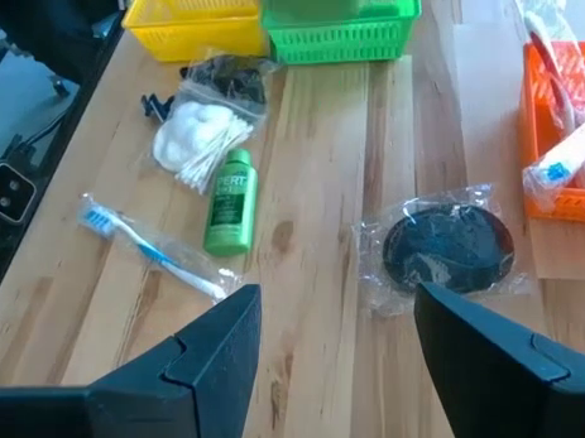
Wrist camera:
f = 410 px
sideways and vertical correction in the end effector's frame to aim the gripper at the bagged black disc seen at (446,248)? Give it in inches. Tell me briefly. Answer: Shift 3.7 inches right and 2.6 inches down.
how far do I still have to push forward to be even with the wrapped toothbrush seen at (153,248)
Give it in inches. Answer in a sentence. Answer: Along the tool axis, the wrapped toothbrush seen at (153,248) sits beyond the tool tip by 8.7 inches.
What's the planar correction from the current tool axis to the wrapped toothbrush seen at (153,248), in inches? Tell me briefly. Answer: Shift 5.5 inches left and 3.3 inches down.
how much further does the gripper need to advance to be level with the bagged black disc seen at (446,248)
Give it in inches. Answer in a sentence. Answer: Along where the gripper points, the separation between its tips and the bagged black disc seen at (446,248) is 7.2 inches.
